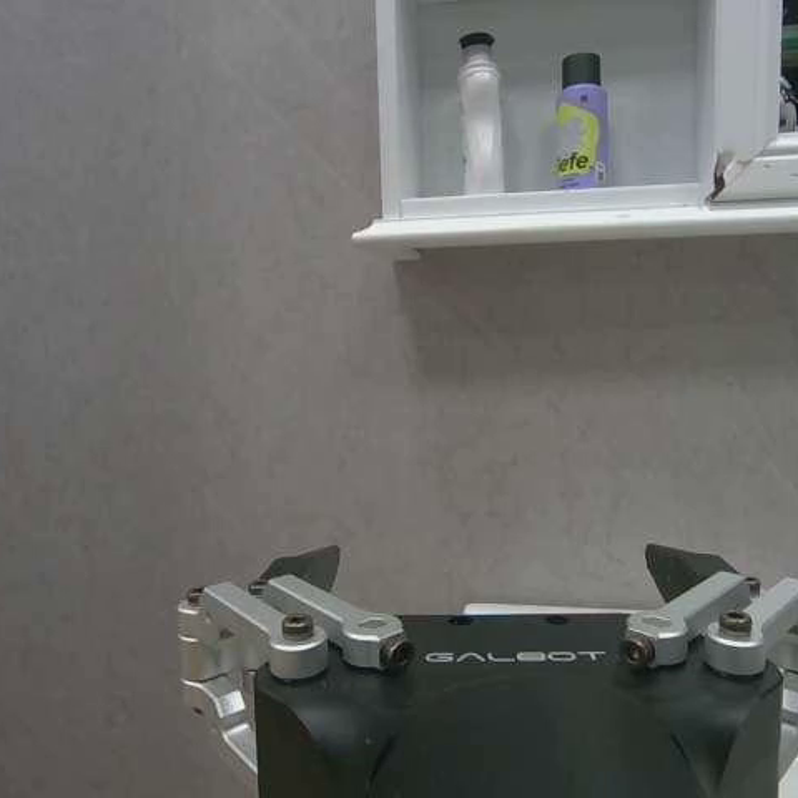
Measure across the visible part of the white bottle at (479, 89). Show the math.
Real size ≈ 13.6 cm
Edge pixels: (477, 33), (484, 191)
Size in pixels = sqrt((484 - 477)^2 + (191 - 33)^2) = 158 px
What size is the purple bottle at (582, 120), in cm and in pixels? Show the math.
Real size ≈ 10.8 cm
Edge pixels: (582, 54), (582, 187)
Size in pixels = 187 - 54 = 133 px
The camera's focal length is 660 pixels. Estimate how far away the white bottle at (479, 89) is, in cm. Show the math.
Distance from the camera = focal length * real size / size in pixels = 660 * 13.6 / 158 = 56.8 cm
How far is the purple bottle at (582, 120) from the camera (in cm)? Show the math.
Distance from the camera = focal length * real size / size in pixels = 660 * 10.8 / 133 = 53.6 cm
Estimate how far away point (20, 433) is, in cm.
72.6
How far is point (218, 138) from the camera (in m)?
0.652
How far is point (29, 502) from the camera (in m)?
0.736
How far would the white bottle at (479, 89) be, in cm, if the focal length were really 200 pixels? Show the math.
Distance from the camera = focal length * real size / size in pixels = 200 * 13.6 / 158 = 17.2 cm
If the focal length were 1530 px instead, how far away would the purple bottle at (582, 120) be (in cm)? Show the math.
Distance from the camera = focal length * real size / size in pixels = 1530 * 10.8 / 133 = 124.2 cm
